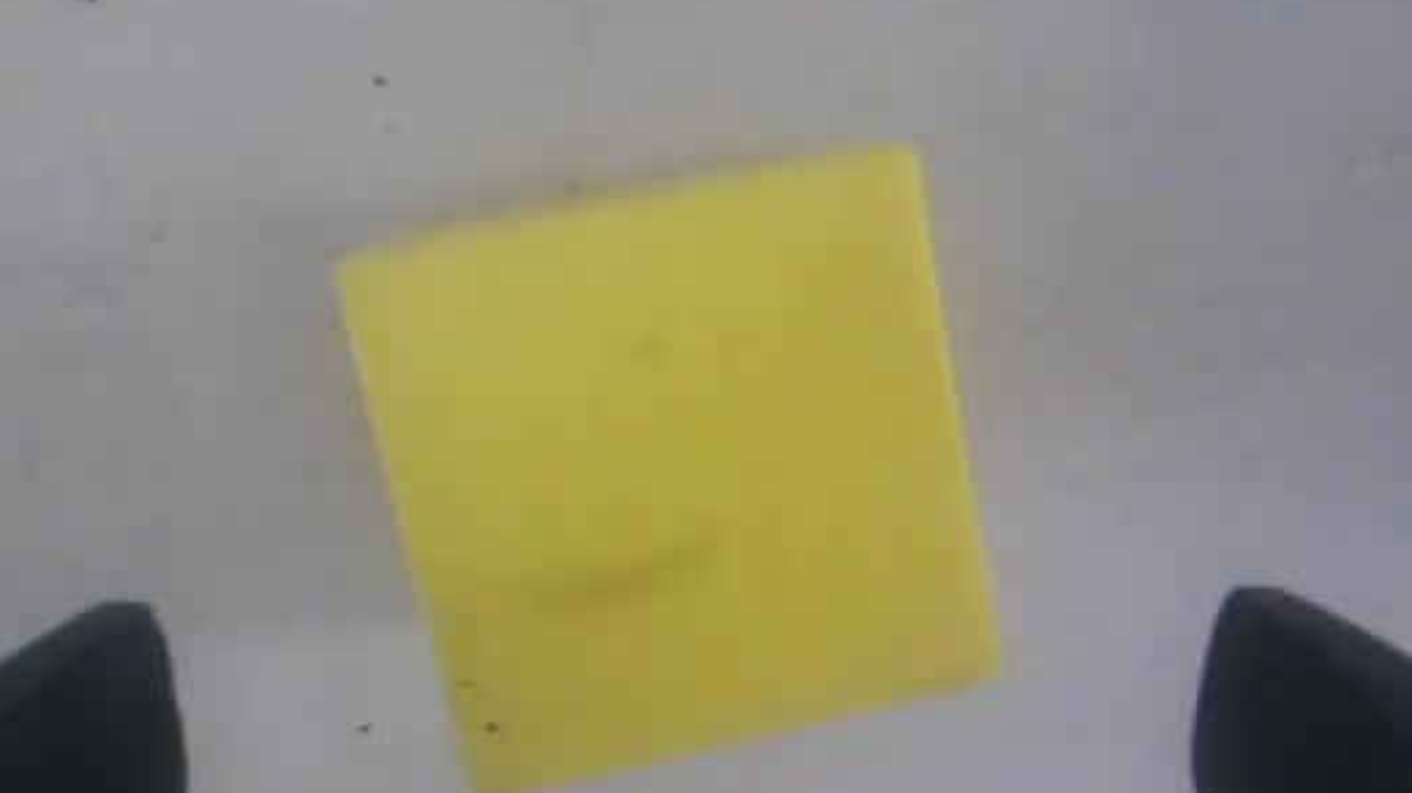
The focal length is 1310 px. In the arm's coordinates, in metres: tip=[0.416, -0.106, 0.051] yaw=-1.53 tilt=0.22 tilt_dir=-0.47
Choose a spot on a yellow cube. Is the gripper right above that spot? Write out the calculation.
Yellow cube: at (669, 423)
Where the gripper would land: (656, 696)
Offset right in the image ≈ 0.000 m
Offset up in the image ≈ 0.029 m
Image right, in the arm's axes = (cos(yaw), sin(yaw)) = (cos(-1.53), sin(-1.53)) = (0.041, -0.999)
Image up, in the arm's axes = (-sin(yaw), cos(yaw)) = (0.999, 0.041)
Move = offset right × image right + offset up × image up = 0.000 × (0.041, -0.999) + 0.029 × (0.999, 0.041) = (0.029, 0.001) m
Goal = tip + move = (0.416, -0.106) + (0.029, 0.001) = (0.445, -0.105) m
Distance to move = √(0.029² + 0.001²) = 0.029 m
Lined up (within 0.02 m)? 0.029 ≥ 0.02, so no
